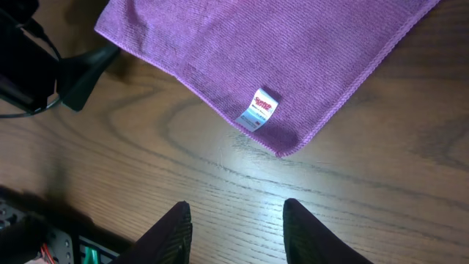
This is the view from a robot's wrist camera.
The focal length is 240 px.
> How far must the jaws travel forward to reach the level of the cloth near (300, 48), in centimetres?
12.3cm.
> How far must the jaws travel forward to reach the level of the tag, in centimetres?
12.0cm.
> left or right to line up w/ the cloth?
Right.
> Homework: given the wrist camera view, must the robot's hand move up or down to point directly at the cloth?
Up.
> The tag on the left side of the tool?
No.
